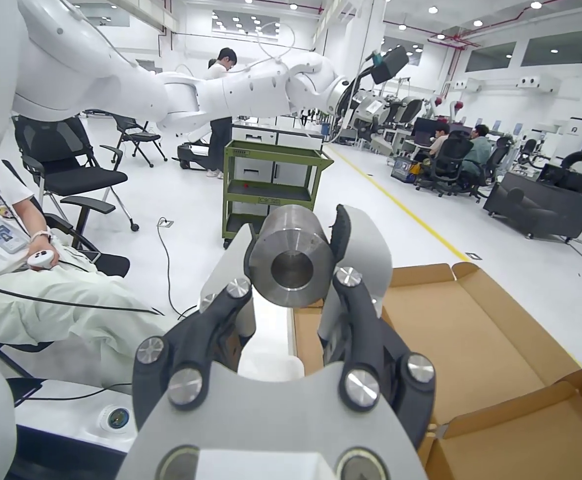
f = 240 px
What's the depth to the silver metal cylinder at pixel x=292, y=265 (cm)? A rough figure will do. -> 10
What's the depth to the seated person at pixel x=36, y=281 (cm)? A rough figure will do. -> 56
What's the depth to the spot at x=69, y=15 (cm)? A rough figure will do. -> 21
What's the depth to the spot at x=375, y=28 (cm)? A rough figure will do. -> 364
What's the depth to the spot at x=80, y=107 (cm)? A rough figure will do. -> 30
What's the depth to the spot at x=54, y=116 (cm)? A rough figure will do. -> 27
